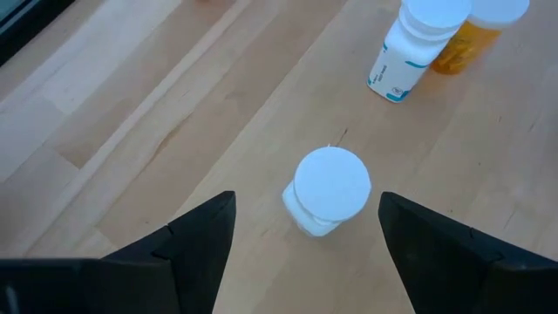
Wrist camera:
- planar TCP move to the white bottle located at (431, 18): Right 8.2 cm, up 7.8 cm.
- the white bottle located at (431, 18) distance along gripper axis: 9.6 cm.
- forward distance from fingertips along the gripper's pointing direction to the white cap located at (332, 183): 3.6 cm.
